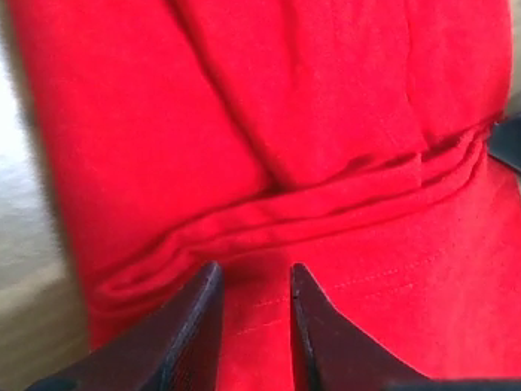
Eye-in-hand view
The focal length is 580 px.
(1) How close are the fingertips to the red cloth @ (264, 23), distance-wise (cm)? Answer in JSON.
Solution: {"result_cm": 6.9}
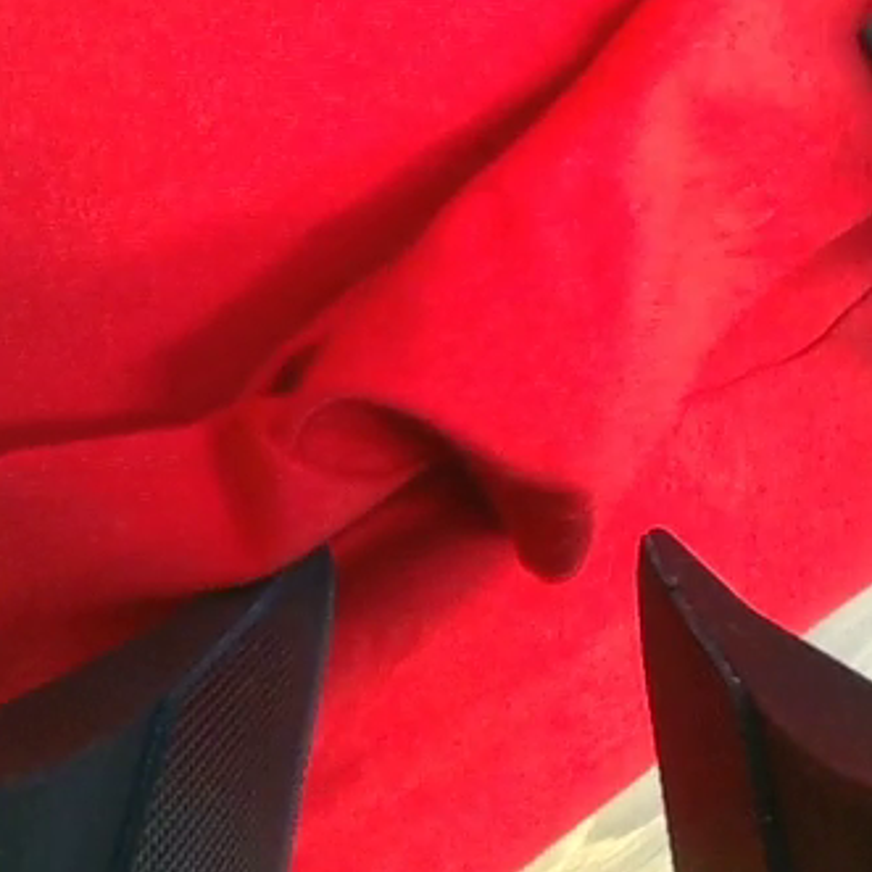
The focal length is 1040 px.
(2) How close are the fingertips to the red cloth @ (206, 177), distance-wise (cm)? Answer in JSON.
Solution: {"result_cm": 6.3}
